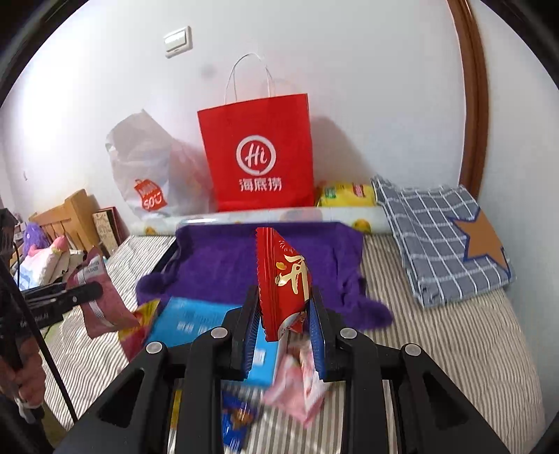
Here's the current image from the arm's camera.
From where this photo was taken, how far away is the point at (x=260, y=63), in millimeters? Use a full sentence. The point at (x=260, y=63) lies at roughly 392mm from the camera.
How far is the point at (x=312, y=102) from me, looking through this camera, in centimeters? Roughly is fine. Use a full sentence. The distance from the camera to the point at (x=312, y=102) is 44cm.
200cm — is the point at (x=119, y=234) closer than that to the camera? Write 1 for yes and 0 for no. 1
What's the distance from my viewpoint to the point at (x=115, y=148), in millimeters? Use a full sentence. From where the picture was taken, the point at (x=115, y=148) is about 331mm away.
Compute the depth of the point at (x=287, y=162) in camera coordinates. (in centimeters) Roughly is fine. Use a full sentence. The z-distance from the camera to the point at (x=287, y=162) is 41cm.
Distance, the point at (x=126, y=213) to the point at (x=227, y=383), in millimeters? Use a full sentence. The real-world distance between the point at (x=126, y=213) and the point at (x=227, y=383) is approximately 814mm.
